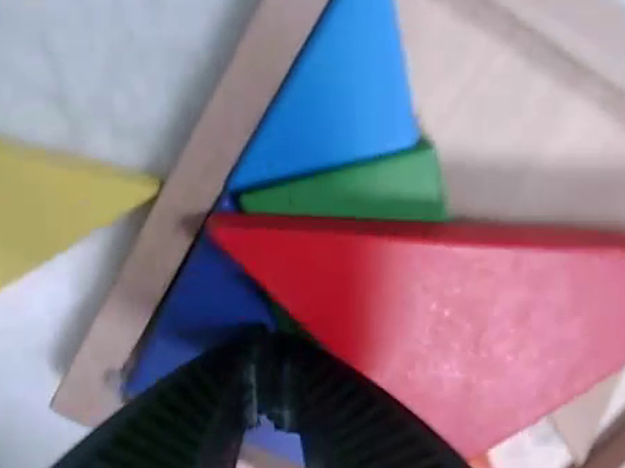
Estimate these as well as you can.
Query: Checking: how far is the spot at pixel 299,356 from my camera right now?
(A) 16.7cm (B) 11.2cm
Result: B
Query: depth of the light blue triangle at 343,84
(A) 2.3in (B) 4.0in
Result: B
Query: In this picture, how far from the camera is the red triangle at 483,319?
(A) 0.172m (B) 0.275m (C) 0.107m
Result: C
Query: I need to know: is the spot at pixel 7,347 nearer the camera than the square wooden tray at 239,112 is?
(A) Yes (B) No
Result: B
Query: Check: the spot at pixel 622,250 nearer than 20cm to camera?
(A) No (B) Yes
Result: B
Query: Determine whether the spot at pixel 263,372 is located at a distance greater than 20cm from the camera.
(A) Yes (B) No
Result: B
